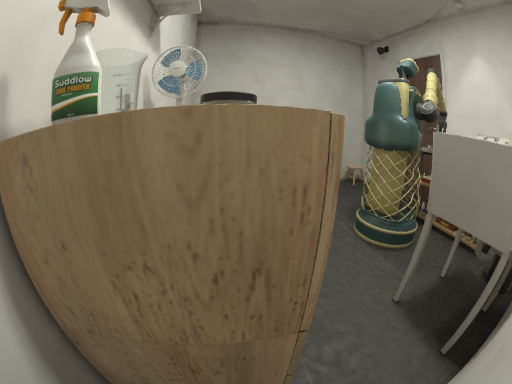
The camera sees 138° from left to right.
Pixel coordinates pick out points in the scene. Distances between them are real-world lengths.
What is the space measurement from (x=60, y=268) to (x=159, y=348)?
0.206 metres

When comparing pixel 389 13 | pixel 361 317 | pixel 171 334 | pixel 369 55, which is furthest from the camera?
pixel 369 55

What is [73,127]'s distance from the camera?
156 millimetres

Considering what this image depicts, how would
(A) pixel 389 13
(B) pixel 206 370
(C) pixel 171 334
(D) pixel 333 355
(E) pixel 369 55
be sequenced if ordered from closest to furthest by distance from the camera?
(C) pixel 171 334 → (B) pixel 206 370 → (D) pixel 333 355 → (A) pixel 389 13 → (E) pixel 369 55

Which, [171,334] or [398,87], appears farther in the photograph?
[398,87]

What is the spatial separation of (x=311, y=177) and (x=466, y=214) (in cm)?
77.7

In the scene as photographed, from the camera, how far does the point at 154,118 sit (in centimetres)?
17.3

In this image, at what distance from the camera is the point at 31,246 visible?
176mm

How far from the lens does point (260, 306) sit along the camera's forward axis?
0.860 feet

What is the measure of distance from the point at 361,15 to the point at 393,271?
117.59 inches

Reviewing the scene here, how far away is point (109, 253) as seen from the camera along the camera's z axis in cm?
20.2

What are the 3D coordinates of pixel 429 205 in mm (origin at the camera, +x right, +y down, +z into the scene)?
(744, 58, 694)

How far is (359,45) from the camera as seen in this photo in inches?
112.04

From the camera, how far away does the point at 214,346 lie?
0.912ft

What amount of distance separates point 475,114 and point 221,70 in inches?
129.45

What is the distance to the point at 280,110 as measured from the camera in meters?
0.192

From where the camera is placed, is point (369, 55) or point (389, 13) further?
point (369, 55)

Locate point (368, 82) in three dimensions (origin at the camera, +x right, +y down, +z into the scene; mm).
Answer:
(1958, -1906, 2987)

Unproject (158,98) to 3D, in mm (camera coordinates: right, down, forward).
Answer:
(-573, -550, 1072)

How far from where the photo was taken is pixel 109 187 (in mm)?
182

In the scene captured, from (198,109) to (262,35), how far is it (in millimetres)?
3348

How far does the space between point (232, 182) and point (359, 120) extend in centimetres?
379.3

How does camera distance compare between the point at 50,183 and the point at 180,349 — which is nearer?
the point at 50,183
